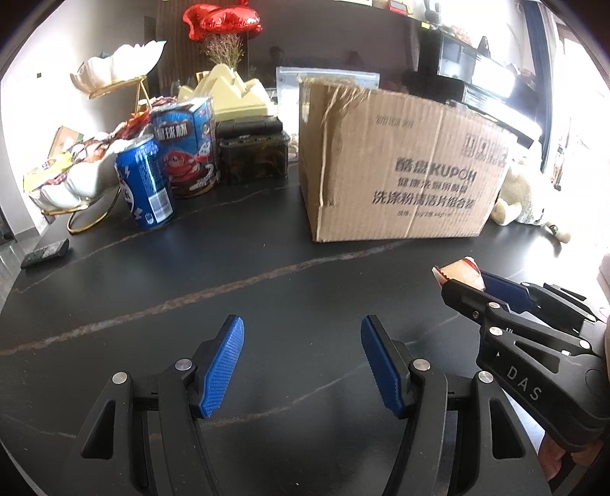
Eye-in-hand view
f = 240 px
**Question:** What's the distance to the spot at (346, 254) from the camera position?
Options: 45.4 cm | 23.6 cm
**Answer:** 23.6 cm

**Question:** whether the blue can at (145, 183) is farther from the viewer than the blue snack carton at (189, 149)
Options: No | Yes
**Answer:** No

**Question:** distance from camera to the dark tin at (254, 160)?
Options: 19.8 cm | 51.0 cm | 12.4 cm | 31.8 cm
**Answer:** 31.8 cm

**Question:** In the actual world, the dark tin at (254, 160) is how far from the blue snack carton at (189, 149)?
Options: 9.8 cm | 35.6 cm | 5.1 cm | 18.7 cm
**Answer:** 9.8 cm

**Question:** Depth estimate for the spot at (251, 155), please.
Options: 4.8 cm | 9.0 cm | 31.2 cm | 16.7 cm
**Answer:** 31.2 cm

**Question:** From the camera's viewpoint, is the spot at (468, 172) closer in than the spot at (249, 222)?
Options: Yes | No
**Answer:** Yes

